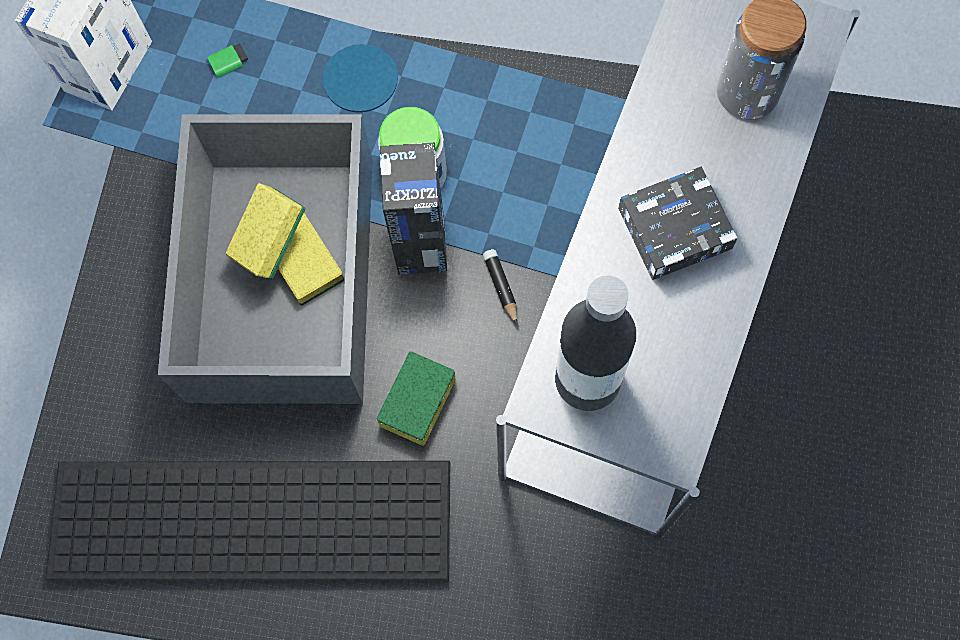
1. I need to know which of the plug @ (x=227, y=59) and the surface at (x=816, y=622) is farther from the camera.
the plug @ (x=227, y=59)
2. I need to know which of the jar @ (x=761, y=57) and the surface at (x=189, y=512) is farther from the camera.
the surface at (x=189, y=512)
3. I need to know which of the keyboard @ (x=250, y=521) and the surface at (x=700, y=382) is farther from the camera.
the keyboard @ (x=250, y=521)
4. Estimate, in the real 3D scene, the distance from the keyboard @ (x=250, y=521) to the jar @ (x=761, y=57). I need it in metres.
about 0.72 m
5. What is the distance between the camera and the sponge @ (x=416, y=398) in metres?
about 1.36 m
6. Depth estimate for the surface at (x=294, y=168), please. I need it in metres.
about 1.48 m
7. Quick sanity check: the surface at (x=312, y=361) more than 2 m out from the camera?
no
